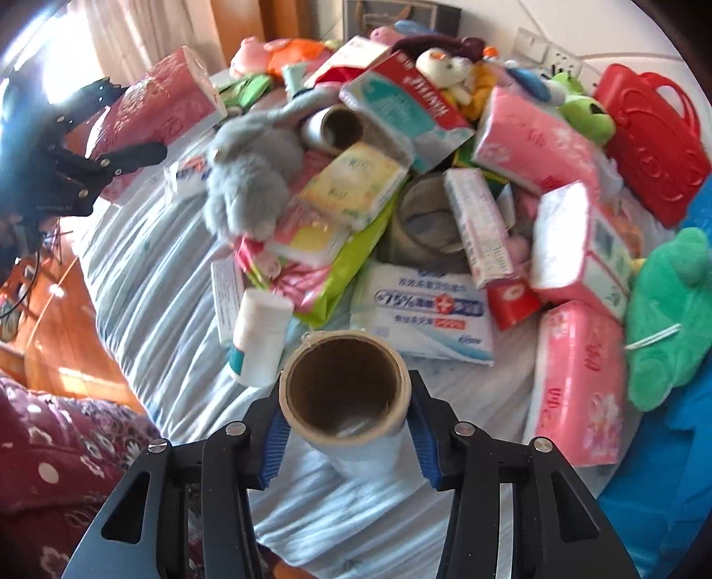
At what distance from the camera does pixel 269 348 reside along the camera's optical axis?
163mm

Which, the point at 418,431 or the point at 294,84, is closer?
the point at 418,431

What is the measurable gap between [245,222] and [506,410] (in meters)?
0.240

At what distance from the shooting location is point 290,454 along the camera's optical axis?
0.168m

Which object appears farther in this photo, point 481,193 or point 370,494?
point 481,193

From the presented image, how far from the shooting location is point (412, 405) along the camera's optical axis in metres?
0.093

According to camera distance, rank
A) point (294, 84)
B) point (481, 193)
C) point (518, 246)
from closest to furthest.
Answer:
point (481, 193), point (518, 246), point (294, 84)

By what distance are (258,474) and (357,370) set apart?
64mm

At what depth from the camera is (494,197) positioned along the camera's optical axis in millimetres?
216

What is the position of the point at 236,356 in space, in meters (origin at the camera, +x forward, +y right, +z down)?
(0.161, -0.072, 0.033)

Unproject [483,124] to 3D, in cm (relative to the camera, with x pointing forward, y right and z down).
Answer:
(18.1, 11.6, -15.6)

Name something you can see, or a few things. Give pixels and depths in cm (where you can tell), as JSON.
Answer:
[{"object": "flat wipes packet", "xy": [423, 307], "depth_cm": 18.9}, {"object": "hard white bottle", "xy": [258, 343], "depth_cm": 15.9}, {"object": "fluffy grey plush", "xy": [249, 178], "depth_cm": 17.7}, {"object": "film roll", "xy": [345, 388]}, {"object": "moulded red case", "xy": [654, 138]}]

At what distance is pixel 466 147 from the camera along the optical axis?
21.1 centimetres

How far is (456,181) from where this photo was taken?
0.621 feet

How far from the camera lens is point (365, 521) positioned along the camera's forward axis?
0.475ft

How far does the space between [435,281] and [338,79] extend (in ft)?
0.754

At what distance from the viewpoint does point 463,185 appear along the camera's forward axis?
0.187 m

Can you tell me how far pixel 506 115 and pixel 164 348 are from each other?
0.350 metres
